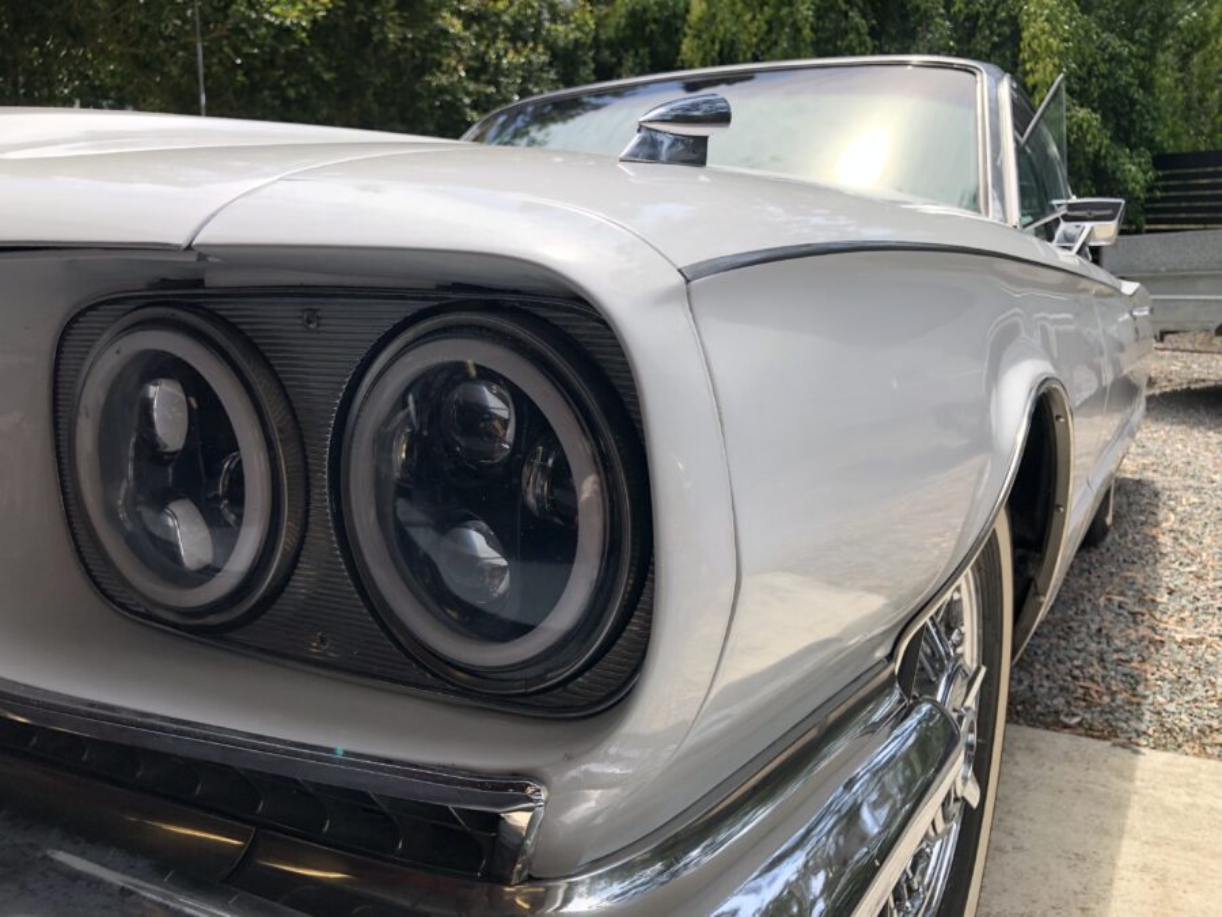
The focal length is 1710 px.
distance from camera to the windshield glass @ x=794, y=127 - 13.4 feet
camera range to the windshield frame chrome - 13.8 feet
